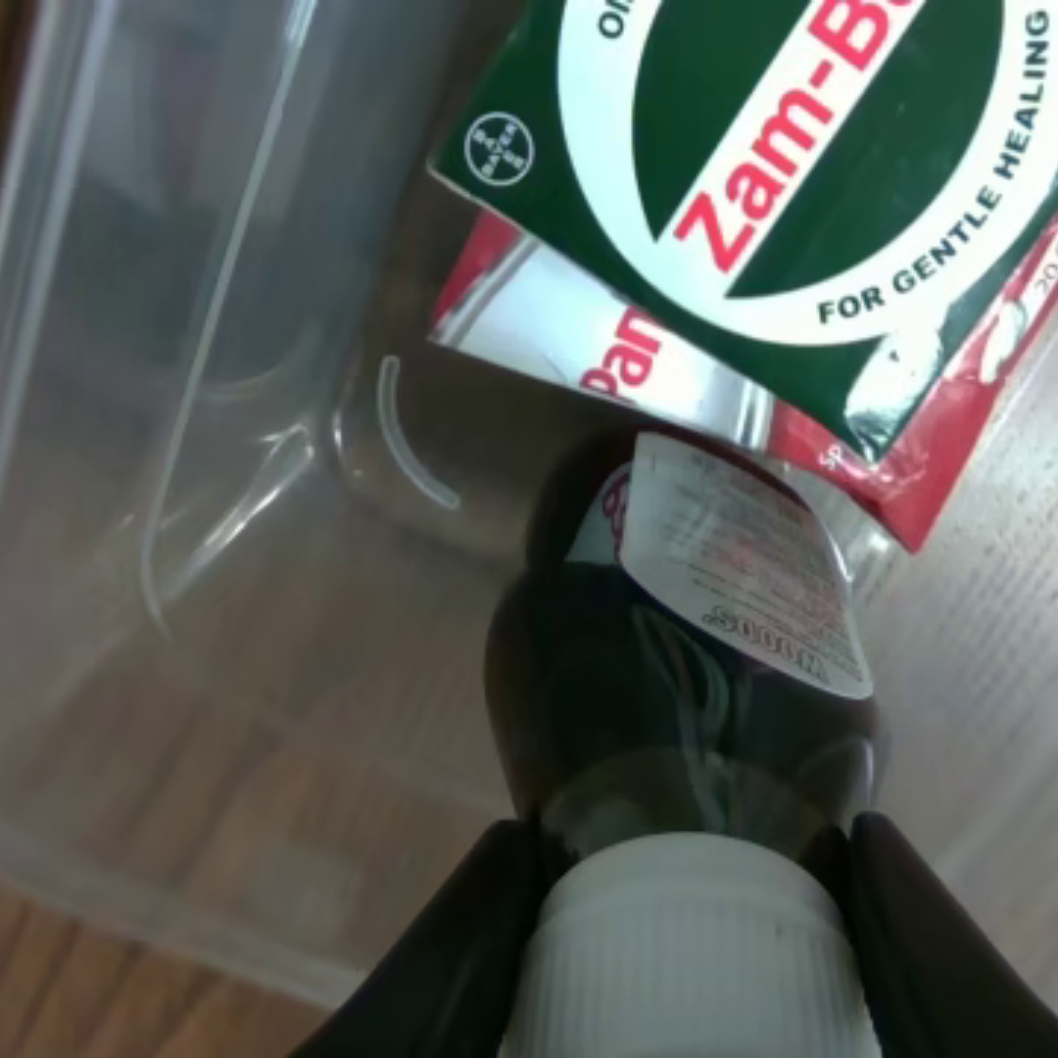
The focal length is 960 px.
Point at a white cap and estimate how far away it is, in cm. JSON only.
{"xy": [689, 965], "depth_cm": 6.9}
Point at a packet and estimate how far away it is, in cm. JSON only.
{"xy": [792, 163], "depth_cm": 10.3}
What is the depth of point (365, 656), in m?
0.201
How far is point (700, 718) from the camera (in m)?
0.093
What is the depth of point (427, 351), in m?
0.178
